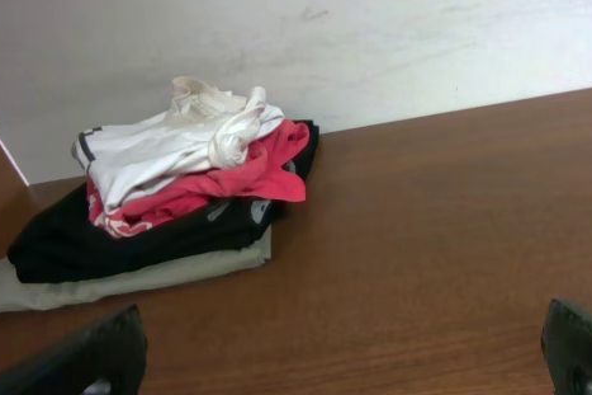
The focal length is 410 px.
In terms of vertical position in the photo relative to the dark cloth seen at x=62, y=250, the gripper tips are further down.
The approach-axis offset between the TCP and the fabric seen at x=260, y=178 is 11.5 in.
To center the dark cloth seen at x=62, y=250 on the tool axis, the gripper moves 10.5 in left and 6.1 in down.
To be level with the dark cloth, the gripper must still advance 9.4 in.
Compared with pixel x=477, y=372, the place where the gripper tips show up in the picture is higher.
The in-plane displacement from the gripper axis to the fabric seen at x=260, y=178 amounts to 3.4 in left and 4.2 in down.
